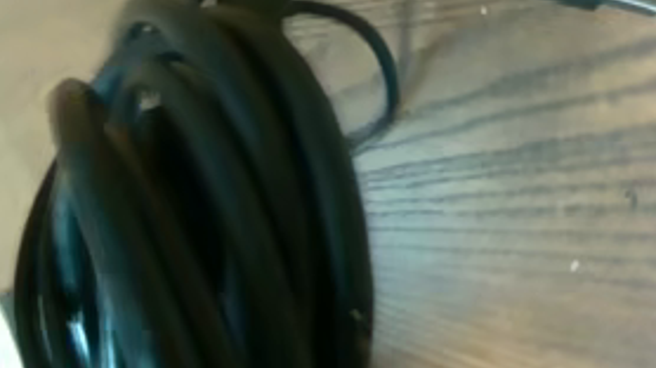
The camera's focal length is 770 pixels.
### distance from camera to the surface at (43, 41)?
about 22.7 in

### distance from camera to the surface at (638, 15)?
about 7.2 in

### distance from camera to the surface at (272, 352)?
about 3.0 in

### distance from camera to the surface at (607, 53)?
about 7.7 in

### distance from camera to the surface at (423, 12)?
about 9.3 in

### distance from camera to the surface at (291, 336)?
about 3.0 in

